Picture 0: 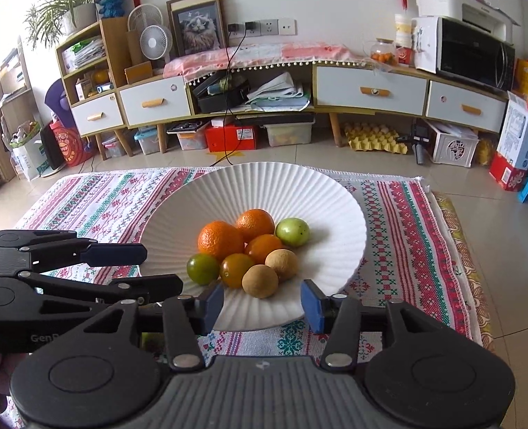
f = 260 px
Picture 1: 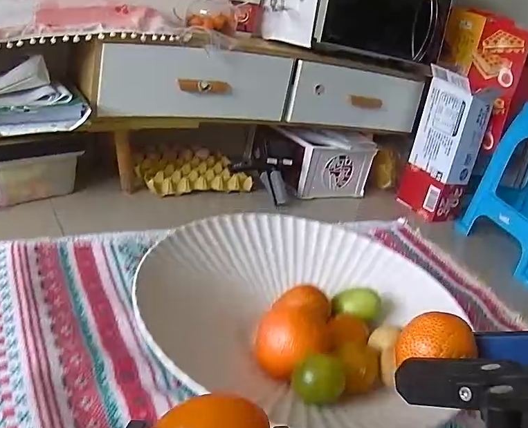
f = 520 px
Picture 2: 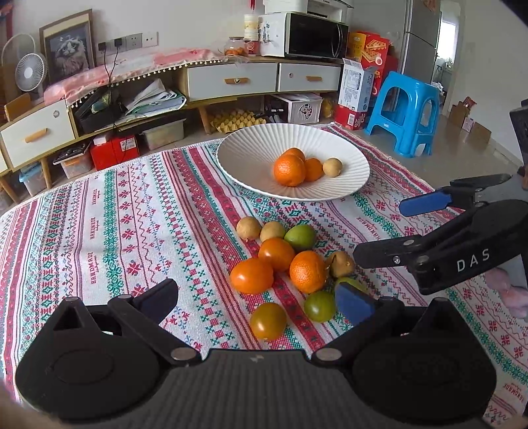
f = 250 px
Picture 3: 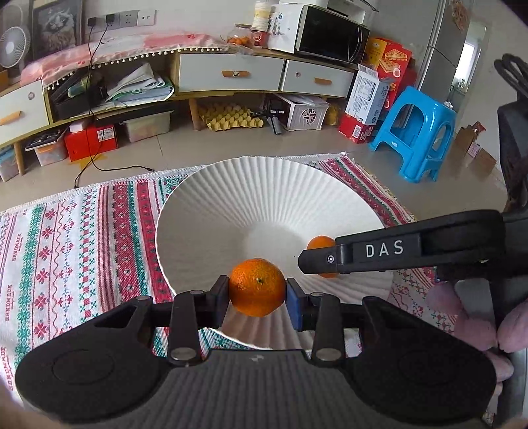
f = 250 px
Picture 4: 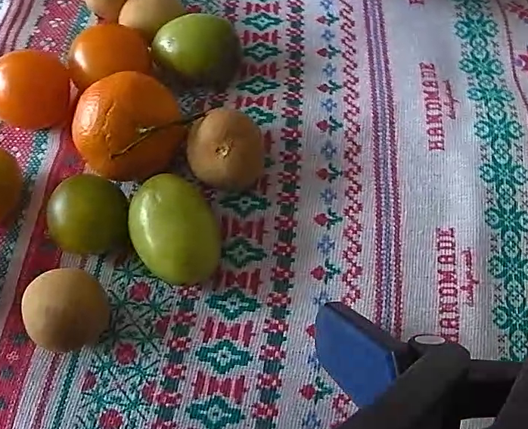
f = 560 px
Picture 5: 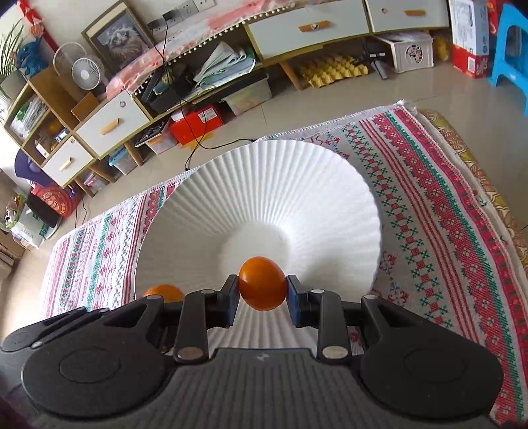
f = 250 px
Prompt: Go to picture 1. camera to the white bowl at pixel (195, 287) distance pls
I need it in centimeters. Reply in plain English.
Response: The estimated depth of the white bowl at pixel (195, 287) from the camera is 31.8 centimetres.

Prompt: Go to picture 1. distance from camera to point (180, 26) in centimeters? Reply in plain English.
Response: From where the picture was taken, point (180, 26) is about 115.7 centimetres away.

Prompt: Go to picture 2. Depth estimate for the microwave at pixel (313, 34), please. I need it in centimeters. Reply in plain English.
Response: The depth of the microwave at pixel (313, 34) is 99.7 centimetres.

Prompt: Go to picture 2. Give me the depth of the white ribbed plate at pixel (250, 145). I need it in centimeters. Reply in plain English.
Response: The range from the camera to the white ribbed plate at pixel (250, 145) is 36.7 centimetres.

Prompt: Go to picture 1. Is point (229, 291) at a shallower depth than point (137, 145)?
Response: yes

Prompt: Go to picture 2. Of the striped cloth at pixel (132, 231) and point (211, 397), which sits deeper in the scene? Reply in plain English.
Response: Checking the striped cloth at pixel (132, 231) against point (211, 397), the farther from the camera turns out to be the striped cloth at pixel (132, 231).

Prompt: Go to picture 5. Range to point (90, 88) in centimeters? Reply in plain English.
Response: Point (90, 88) appears at a camera distance of 83.1 centimetres.

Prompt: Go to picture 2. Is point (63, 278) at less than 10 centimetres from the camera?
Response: no

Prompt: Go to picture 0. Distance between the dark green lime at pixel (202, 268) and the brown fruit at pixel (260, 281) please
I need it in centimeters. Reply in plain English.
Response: The straight-line distance between the dark green lime at pixel (202, 268) and the brown fruit at pixel (260, 281) is 5.1 centimetres.

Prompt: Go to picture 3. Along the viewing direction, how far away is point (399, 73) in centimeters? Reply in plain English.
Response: Looking through the camera, point (399, 73) is about 101.0 centimetres away.

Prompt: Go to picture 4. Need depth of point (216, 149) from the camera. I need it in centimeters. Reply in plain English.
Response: The estimated depth of point (216, 149) from the camera is 18.0 centimetres.

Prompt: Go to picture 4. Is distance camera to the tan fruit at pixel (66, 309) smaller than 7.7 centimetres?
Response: no

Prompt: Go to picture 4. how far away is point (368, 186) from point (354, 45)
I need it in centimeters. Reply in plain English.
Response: Point (368, 186) lies at a distance from point (354, 45) of about 6.6 centimetres.

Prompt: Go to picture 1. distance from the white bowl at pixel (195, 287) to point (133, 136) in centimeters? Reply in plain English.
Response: Measured point to point, the white bowl at pixel (195, 287) and point (133, 136) are 99.0 centimetres apart.

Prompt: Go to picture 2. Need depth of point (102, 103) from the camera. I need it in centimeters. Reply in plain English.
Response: From the lens, point (102, 103) is about 76.9 centimetres away.

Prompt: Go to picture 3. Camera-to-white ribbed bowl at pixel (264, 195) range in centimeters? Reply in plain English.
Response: Measured from the camera, the white ribbed bowl at pixel (264, 195) is 26.5 centimetres away.

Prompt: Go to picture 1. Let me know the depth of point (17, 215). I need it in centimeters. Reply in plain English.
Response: Point (17, 215) sits 105.6 centimetres from the camera.

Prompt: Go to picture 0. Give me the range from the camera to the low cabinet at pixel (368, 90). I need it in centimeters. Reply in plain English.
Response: The low cabinet at pixel (368, 90) appears at a camera distance of 89.4 centimetres.

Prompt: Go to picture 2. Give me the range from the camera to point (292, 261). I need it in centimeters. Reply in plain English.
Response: Seen from the camera, point (292, 261) lies at a depth of 21.5 centimetres.

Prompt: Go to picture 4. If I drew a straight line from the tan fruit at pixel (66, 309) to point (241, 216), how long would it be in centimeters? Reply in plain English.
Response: The distance from the tan fruit at pixel (66, 309) to point (241, 216) is 6.6 centimetres.

